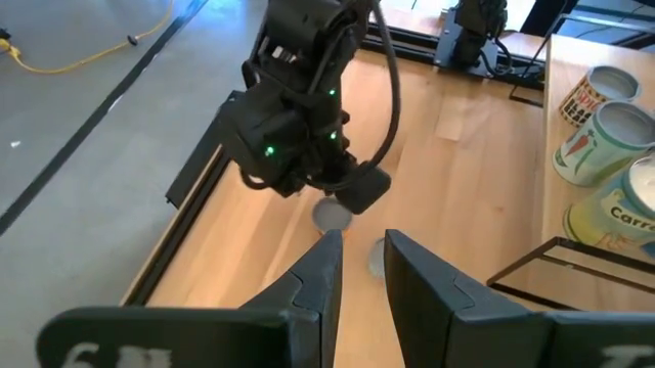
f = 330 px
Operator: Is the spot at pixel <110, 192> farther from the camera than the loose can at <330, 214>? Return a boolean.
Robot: true
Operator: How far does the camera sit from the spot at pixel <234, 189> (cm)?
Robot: 57.8 cm
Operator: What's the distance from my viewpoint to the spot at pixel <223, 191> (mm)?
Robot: 576 mm
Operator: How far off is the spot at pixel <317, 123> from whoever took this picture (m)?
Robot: 0.334 m
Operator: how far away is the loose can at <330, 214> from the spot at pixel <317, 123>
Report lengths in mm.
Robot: 244 mm
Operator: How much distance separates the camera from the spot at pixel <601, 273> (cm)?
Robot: 35.6 cm
